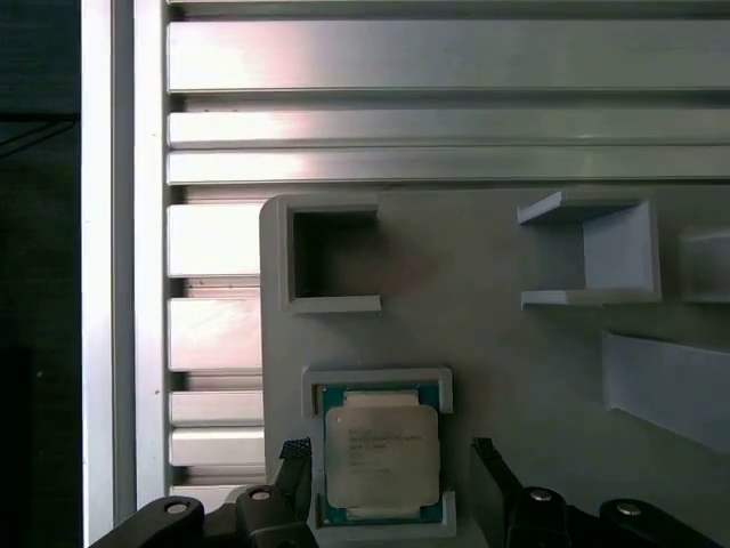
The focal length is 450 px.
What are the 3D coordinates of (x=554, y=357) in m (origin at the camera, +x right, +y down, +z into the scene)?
(0.080, 0.033, 0.187)

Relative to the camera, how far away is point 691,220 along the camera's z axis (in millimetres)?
191

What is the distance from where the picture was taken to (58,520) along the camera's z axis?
1.013m

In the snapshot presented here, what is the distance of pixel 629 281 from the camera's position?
159 mm

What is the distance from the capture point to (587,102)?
198 mm

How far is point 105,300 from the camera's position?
7.55 inches

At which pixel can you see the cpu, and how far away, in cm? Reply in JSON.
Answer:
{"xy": [381, 456], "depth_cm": 17.0}

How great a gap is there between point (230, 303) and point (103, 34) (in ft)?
0.424

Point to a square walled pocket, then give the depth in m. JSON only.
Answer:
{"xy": [330, 257], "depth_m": 0.187}

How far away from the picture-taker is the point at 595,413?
0.187 metres

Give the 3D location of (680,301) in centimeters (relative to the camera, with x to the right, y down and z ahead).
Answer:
(13.4, 1.0, 18.9)

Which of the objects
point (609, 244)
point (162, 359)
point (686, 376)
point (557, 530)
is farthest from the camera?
point (162, 359)

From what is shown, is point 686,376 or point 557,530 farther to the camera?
point 686,376

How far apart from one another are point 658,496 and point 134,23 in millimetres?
303

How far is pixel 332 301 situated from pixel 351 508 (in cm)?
8.3

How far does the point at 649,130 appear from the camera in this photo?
0.646 ft

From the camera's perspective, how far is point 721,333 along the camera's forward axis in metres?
0.190

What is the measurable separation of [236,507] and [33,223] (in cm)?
120.7
